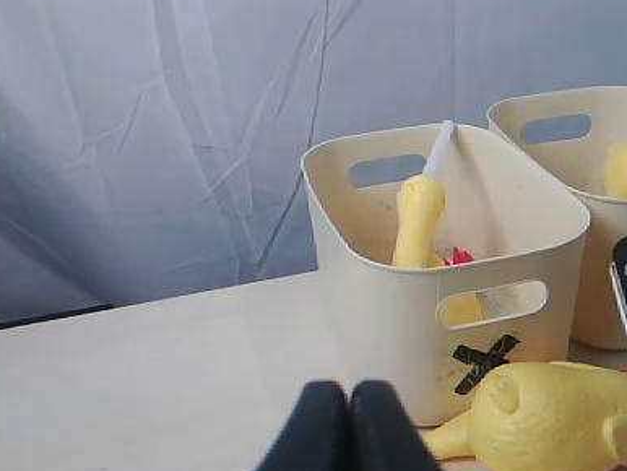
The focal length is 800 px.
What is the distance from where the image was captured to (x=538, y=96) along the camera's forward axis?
30.91 inches

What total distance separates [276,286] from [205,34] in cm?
26.2

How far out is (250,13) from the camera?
797 millimetres

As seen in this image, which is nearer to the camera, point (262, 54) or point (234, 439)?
point (234, 439)

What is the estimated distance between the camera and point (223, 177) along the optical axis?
89.3cm

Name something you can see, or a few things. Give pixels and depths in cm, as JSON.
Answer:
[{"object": "small chicken", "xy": [418, 215], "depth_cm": 63.0}]

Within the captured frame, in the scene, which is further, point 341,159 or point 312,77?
point 312,77

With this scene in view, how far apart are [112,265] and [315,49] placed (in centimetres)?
35.8

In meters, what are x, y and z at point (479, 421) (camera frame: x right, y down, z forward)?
(0.107, 0.120, 0.515)

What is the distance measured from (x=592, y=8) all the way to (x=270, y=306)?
0.483 meters

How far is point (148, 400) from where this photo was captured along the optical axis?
640 millimetres

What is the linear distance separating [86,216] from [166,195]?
9.6 cm

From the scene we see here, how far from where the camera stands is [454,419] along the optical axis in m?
0.564

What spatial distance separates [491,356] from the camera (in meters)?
0.553

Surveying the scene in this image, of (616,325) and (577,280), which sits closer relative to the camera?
(577,280)

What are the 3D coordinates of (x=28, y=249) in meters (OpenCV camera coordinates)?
(-0.346, 0.017, 0.992)

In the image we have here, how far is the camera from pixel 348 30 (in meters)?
0.822

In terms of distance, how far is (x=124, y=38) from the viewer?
0.796m
